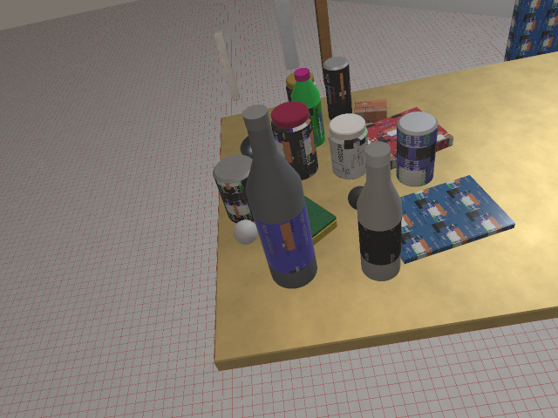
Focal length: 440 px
At what distance from the camera does the can seen at (416, 148) appear?
(a) 0.740 metres (b) 1.150 metres
Answer: a
Give an estimate of the distance between the box seen at (371, 110) and the bottle seen at (278, 205).
(a) 0.475 metres (b) 0.255 metres
Answer: a
Given the bottle seen at (278, 205) and the box seen at (371, 110), return the one farther from the camera.
(a) the bottle (b) the box
Answer: b
Which is farther from the spot the photo was taken from, the point at (439, 329) or the point at (176, 307)?
(a) the point at (439, 329) (b) the point at (176, 307)
Answer: b
I need the actual distance from the point at (408, 232) to the can seen at (416, 148), not the on-screen one.
(a) 0.143 metres (b) 0.031 metres (c) 0.051 metres (d) 0.085 metres
Answer: a
Estimate the distance that separates the point at (379, 260) and the point at (457, 138).
(a) 0.218 metres (b) 0.125 metres (c) 0.380 metres (d) 0.664 metres
Answer: c
closer to camera: the point at (408, 232) or the point at (457, 138)?
(a) the point at (457, 138) (b) the point at (408, 232)
Answer: b
